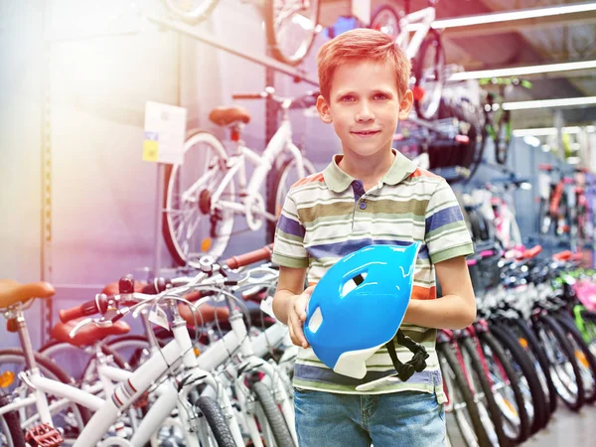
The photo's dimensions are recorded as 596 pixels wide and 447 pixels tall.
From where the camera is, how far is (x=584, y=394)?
4.90 m

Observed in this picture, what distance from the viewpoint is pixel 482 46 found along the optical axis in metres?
11.8

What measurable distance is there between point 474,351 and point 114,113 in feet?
6.66

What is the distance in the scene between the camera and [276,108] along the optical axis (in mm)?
4656

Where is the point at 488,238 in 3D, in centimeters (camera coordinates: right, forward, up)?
(137, 541, -11)

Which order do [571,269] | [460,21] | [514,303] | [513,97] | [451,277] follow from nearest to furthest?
[451,277] → [514,303] → [571,269] → [460,21] → [513,97]

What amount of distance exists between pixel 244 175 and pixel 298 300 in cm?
277

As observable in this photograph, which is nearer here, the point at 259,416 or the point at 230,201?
the point at 259,416

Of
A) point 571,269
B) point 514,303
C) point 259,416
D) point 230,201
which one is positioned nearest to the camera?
point 259,416

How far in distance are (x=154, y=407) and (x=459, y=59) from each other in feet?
36.5

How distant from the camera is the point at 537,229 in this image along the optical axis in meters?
10.1

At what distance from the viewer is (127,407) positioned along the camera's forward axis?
237 cm

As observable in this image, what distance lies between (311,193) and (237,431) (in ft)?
3.44

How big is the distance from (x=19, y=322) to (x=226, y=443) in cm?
89

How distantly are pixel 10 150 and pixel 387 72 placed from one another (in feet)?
7.20

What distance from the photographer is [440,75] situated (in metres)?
6.54

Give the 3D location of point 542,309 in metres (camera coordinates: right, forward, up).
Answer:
(1.61, 4.94, -0.57)

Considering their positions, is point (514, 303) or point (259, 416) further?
point (514, 303)

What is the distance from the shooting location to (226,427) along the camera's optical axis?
2096 mm

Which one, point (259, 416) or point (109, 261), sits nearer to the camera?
point (259, 416)

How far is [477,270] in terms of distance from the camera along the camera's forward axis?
12.7 ft

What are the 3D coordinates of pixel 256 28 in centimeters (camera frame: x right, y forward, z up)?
(-25, 455, 118)

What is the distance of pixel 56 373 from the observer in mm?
2721
